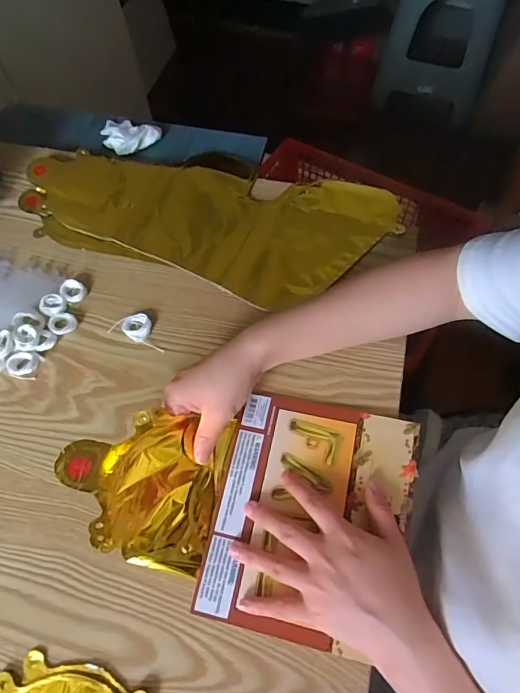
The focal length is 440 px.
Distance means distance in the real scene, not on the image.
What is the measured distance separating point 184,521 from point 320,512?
0.118 metres

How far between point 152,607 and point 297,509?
0.465 feet

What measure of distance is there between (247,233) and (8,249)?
28.6 cm

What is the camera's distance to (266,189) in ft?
1.833

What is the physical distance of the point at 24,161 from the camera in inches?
23.03

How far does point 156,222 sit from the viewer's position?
540 mm

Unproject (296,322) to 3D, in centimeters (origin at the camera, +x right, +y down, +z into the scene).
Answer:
(3.1, -2.0, 37.5)

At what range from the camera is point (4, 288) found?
49.8 centimetres

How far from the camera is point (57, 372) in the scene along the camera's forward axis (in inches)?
17.86

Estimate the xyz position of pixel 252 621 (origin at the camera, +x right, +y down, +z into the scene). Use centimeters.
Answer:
(-0.6, 22.0, 35.4)

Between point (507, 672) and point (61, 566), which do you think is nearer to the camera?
point (507, 672)

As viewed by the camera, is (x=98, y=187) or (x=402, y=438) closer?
(x=402, y=438)

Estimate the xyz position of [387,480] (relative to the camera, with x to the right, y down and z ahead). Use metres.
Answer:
(0.113, 0.119, 0.392)

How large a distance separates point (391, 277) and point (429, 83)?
199.0 cm

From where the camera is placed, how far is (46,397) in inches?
17.48

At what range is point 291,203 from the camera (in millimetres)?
542

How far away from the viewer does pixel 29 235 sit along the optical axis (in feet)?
1.760

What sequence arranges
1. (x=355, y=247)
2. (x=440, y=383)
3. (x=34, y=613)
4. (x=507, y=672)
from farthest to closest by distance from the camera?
(x=440, y=383), (x=355, y=247), (x=34, y=613), (x=507, y=672)

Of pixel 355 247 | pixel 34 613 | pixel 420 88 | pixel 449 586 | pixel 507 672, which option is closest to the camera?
pixel 507 672

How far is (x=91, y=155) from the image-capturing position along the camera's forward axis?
22.74 inches

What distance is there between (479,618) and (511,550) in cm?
5.2

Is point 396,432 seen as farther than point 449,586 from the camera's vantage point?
Yes

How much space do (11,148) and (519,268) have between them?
25.03 inches
